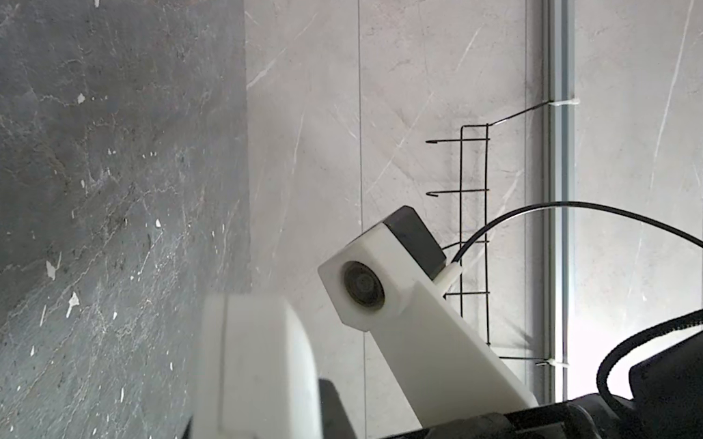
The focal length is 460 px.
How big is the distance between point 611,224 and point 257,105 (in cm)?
58.2

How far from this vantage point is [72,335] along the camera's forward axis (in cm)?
20.1

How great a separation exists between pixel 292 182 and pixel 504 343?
42.1cm

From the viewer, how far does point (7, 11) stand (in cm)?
14.3

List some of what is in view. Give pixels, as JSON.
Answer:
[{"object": "remote", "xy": [254, 386]}]

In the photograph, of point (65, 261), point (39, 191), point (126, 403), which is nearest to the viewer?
point (39, 191)

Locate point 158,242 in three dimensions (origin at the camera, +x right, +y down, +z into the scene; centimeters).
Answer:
(-13.6, 1.5, 30.8)

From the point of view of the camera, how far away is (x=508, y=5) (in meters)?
0.731

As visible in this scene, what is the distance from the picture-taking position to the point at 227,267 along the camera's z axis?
0.545 metres

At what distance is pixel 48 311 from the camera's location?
0.182 m

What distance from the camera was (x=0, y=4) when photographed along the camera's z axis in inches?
5.48

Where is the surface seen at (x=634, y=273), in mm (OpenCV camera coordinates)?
(427, 69, 822)

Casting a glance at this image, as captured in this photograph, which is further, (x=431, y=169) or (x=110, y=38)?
(x=431, y=169)

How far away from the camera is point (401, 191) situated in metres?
0.778

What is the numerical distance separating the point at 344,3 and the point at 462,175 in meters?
0.322

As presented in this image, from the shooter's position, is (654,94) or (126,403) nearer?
(126,403)

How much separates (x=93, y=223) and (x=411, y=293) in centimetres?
15.6

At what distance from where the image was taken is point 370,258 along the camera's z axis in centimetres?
19.0
